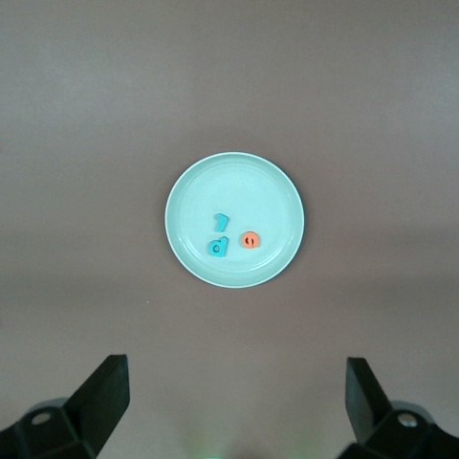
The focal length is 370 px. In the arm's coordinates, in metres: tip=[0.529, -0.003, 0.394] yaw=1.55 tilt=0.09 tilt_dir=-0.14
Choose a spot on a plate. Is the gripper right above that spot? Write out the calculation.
Plate: pixel (234, 209)
Where the gripper would land: (257, 218)
Gap right in the image ~ -0.034 m
Gap up in the image ~ 0.013 m
Image right, in the arm's axes = (cos(yaw), sin(yaw)) = (cos(1.55), sin(1.55)) = (0.021, 1.000)
Image up, in the arm's axes = (-sin(yaw), cos(yaw)) = (-1.000, 0.021)
Move = gap right * image right + gap up * image up = -0.034 * (0.021, 1.000) + 0.013 * (-1.000, 0.021) = (-0.014, -0.034) m
New position = tip + move = (0.529, -0.003) + (-0.014, -0.034) = (0.515, -0.037) m
Distance to move = sqrt((-0.014)**2 + (-0.034)**2) = 0.037 m
Lined up (within 0.02 m)? 0.037 >= 0.02, so no
